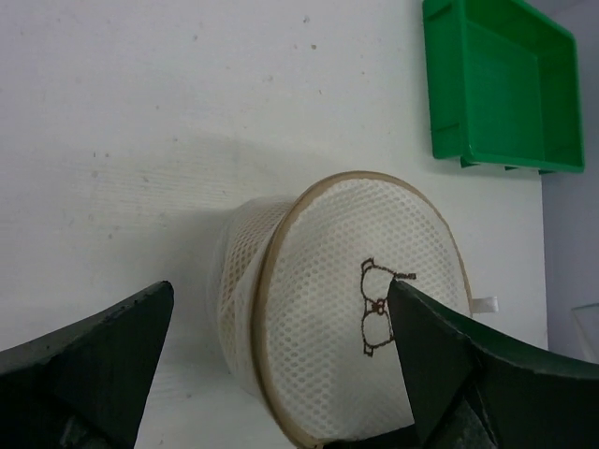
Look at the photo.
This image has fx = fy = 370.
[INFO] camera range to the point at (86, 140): 25.5 centimetres
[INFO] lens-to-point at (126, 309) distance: 11.0 centimetres
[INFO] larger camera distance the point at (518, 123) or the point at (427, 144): the point at (518, 123)
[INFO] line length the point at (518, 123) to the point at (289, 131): 47.8 centimetres
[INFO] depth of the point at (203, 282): 29.8 centimetres
